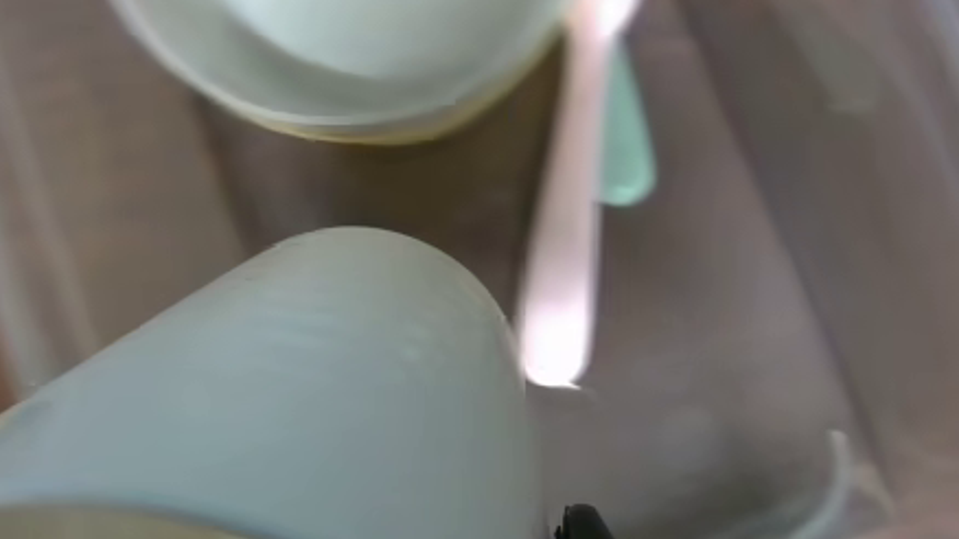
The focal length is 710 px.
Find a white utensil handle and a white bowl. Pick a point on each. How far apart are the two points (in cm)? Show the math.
White utensil handle: pixel (552, 323), depth ≈ 21.7 cm
White bowl: pixel (222, 40), depth ≈ 17.4 cm
Gap in the image plane ≈ 10.9 cm
Depth gap = 21.7 - 17.4 = 4.3 cm
Distance = sqrt(gap in the image plane^2 + depth gap^2) = sqrt(10.9^2 + 4.3^2) = 11.7 cm
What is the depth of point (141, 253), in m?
0.229
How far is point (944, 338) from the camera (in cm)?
22.4
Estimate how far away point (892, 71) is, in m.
0.229
